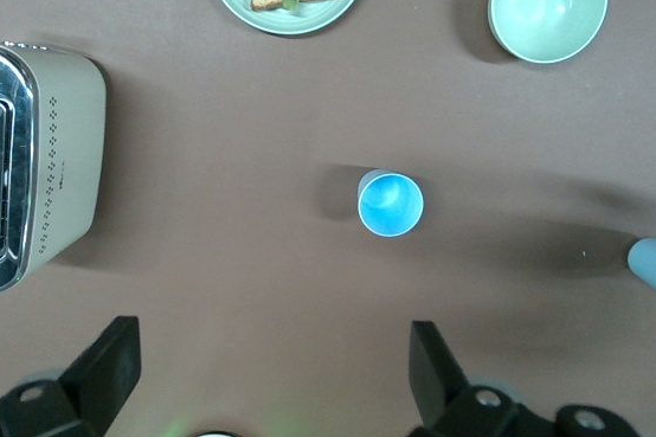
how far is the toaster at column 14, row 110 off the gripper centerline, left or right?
Left 26.2 centimeters
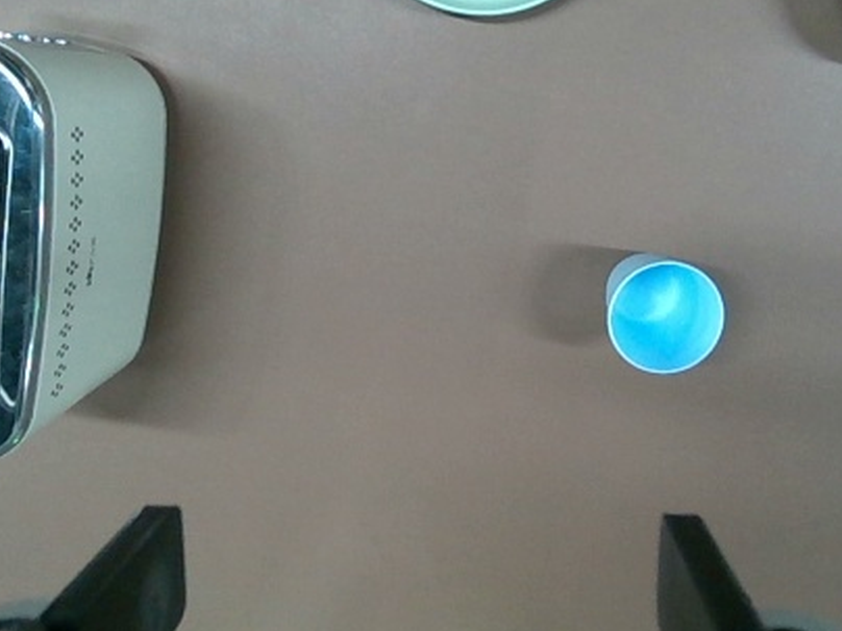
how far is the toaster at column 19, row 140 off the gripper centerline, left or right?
Left 23.6 centimeters
